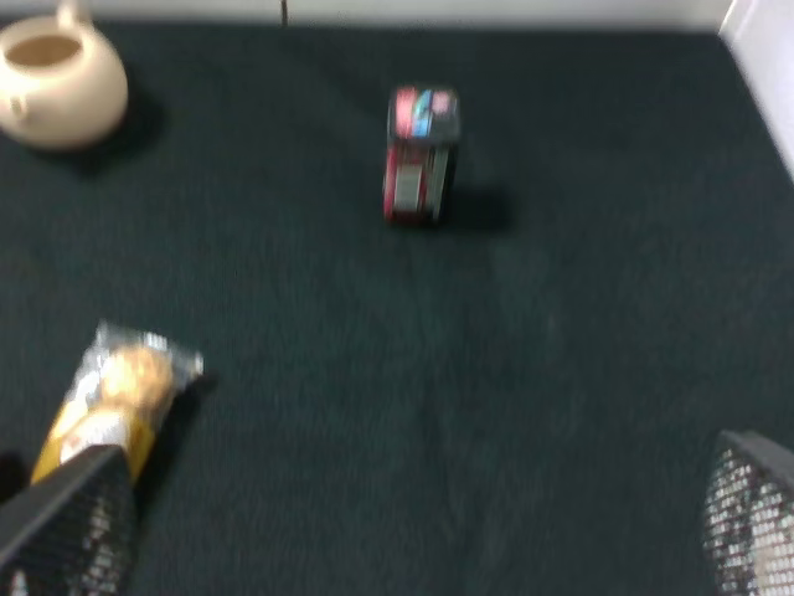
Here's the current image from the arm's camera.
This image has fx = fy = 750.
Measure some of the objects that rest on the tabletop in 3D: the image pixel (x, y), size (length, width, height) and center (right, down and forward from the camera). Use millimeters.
1. small red black box: [423, 135], [43, 40, 75], [13, -84, 468] mm

